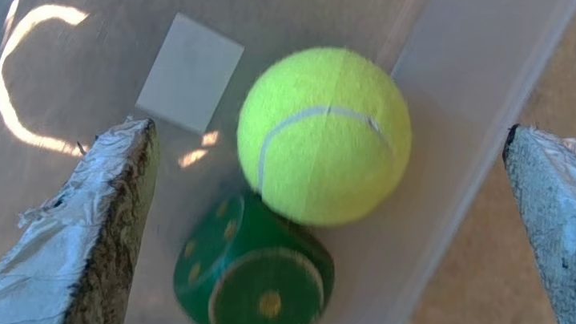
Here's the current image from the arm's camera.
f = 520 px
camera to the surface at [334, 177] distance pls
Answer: 7.3 in.
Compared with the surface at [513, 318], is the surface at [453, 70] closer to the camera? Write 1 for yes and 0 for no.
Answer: 1
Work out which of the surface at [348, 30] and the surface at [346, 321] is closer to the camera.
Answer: The surface at [348, 30].
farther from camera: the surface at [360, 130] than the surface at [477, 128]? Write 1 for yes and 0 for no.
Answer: 0
